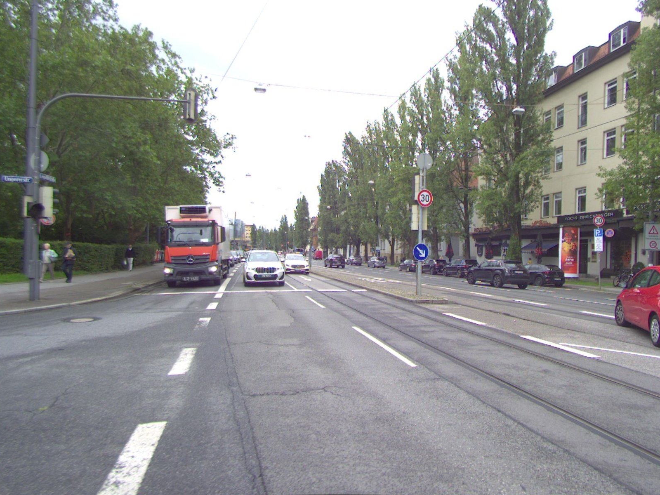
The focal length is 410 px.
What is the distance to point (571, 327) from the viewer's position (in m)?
8.71

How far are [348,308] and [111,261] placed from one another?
22489mm

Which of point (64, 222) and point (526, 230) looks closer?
point (64, 222)

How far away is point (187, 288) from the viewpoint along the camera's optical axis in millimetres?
16004

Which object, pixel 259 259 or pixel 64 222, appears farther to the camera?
pixel 64 222

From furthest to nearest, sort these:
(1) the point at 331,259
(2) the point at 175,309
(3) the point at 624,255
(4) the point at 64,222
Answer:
1. (1) the point at 331,259
2. (4) the point at 64,222
3. (3) the point at 624,255
4. (2) the point at 175,309

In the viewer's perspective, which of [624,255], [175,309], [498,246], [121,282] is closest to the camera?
[175,309]

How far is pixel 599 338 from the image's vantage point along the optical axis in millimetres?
7584

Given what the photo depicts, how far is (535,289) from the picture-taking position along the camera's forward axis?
18.5m

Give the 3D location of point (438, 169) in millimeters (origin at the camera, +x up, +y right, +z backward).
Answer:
(8064, 11721, -43568)

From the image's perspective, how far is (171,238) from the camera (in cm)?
1796

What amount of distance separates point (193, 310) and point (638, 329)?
33.2ft

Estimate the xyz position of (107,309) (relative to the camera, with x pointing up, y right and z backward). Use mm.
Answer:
(-1471, -5532, -10228)

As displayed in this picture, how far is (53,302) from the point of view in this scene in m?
11.1

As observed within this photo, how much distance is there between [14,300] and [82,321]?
4.03 meters

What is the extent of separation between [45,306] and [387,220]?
5472 centimetres

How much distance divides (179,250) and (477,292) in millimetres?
12705

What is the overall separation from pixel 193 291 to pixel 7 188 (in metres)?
51.2

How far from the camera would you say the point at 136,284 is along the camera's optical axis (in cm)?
1749

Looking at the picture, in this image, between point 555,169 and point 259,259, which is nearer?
point 259,259

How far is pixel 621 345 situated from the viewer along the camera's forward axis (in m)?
7.02

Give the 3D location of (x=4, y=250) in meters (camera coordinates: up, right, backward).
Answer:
(-0.13, -15.08, -19.23)

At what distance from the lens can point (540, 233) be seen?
41258 mm
